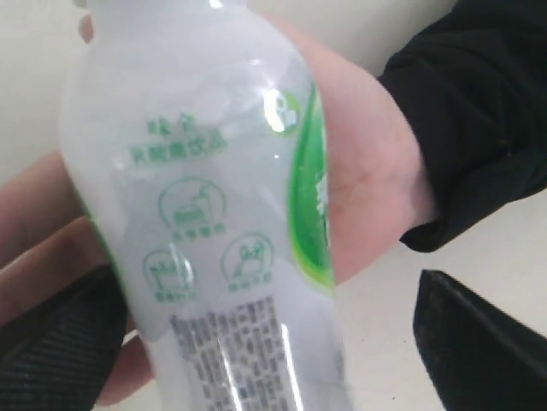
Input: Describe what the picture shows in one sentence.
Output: A person's hand holds a white bottle with green markings in front of a pale surface, with dark gripper fingers at the left and right edges.
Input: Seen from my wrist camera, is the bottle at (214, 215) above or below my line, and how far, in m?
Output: up: 0.037 m
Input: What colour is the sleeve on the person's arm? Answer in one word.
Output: Black
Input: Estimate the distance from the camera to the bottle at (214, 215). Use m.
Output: 0.083 m
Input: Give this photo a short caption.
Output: Hand holding a plastic bottle
